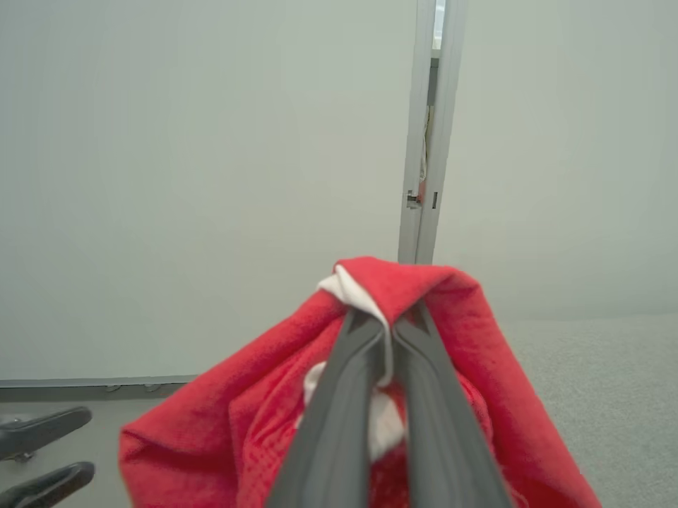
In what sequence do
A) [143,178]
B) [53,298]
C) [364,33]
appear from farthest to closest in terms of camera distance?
[53,298] > [143,178] > [364,33]

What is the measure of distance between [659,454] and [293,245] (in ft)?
1.99

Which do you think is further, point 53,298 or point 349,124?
point 53,298

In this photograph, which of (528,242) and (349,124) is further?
(528,242)

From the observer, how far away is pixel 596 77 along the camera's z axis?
0.60 metres

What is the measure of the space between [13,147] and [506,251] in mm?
937

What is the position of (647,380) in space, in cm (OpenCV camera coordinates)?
(36.4, 15.0, 36.5)

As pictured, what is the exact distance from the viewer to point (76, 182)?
0.64 m

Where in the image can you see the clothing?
[468, 331]

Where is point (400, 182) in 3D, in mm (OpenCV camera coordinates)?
(121, -141, 671)

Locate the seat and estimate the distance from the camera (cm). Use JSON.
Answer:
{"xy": [667, 396], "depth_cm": 34.1}

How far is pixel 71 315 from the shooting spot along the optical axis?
736 mm

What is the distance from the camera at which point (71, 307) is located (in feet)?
2.39

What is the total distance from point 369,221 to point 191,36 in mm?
425

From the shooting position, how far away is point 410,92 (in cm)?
61.1

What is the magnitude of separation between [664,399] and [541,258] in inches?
17.49

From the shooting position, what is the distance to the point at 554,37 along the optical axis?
57.6 centimetres

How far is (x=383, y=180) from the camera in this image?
667 millimetres

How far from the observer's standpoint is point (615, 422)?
0.31 metres
